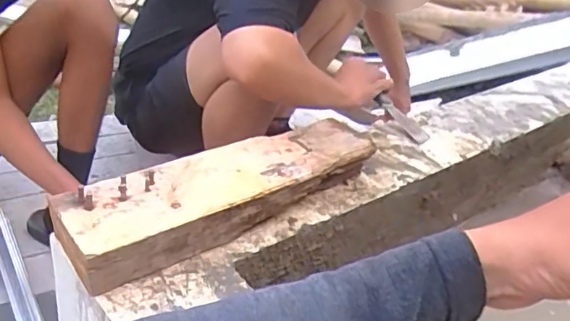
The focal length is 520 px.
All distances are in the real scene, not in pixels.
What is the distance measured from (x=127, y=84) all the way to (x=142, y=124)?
0.105 metres

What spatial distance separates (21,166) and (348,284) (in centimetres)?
81.1

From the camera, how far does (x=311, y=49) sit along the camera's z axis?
4.560 feet

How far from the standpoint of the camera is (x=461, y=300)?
31.1cm

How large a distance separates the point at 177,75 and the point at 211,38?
0.469ft

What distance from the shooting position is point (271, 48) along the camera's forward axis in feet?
2.545

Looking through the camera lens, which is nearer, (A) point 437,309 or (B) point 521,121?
(A) point 437,309

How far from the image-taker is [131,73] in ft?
4.011

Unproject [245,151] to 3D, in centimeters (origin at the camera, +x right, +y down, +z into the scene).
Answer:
(-5.9, -1.2, 76.2)

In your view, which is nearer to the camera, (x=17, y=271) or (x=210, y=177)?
(x=210, y=177)

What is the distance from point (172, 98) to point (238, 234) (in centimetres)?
55.6

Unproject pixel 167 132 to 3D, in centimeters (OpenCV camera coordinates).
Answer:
(-26.7, -6.2, 115.9)

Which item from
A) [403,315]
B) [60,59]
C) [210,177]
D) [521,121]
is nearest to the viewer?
[403,315]

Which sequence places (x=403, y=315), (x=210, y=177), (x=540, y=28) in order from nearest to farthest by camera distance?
(x=403, y=315) → (x=210, y=177) → (x=540, y=28)

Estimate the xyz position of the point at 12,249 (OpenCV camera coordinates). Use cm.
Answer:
(-55.6, 18.1, 98.8)

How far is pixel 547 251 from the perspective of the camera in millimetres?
295

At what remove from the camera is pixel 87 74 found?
927 millimetres

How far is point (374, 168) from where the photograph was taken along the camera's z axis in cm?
92.0

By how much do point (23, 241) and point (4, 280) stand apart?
116 mm

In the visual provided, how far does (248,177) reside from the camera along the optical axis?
0.703 metres

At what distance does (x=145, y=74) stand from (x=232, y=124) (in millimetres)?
335

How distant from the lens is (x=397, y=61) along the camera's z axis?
1599mm

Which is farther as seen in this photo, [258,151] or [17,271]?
[17,271]
